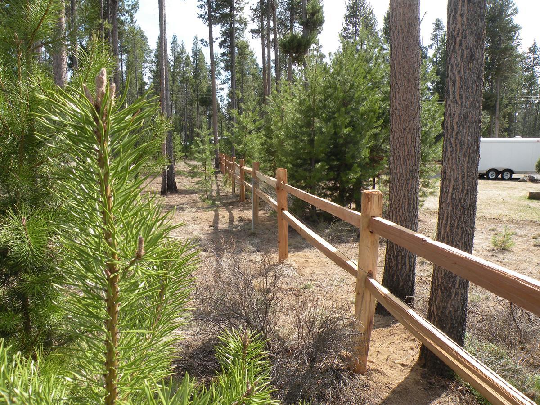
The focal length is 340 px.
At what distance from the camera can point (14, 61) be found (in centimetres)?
121

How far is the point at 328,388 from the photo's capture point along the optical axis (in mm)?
2158

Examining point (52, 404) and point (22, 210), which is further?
point (22, 210)

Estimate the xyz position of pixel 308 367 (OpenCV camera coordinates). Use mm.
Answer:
(246, 1046, 2139)

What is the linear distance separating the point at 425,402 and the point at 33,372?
2.59m

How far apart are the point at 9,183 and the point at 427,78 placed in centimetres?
841

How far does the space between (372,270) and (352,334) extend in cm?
46

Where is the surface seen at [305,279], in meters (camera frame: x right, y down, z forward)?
(0.49, 1.06, 4.66)

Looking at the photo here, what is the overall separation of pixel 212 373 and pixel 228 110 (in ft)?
128

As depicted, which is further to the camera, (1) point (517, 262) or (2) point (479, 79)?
(1) point (517, 262)

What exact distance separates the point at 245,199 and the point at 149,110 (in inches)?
452

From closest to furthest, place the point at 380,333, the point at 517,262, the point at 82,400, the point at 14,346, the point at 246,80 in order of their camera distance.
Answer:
the point at 82,400 → the point at 14,346 → the point at 380,333 → the point at 517,262 → the point at 246,80

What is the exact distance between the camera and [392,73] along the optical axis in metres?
3.80

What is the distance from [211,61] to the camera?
705 inches

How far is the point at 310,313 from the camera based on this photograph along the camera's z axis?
2416mm

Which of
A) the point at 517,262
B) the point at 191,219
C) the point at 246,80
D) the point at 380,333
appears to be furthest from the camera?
the point at 246,80

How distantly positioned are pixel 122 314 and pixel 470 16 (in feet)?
9.99

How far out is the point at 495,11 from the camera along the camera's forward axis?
26.4 meters

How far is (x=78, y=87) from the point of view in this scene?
1.14 m

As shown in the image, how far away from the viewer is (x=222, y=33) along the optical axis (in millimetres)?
24672

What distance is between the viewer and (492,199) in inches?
484

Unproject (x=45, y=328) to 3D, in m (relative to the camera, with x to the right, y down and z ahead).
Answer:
(-0.75, 0.42, 1.13)

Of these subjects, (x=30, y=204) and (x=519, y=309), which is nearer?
(x=30, y=204)
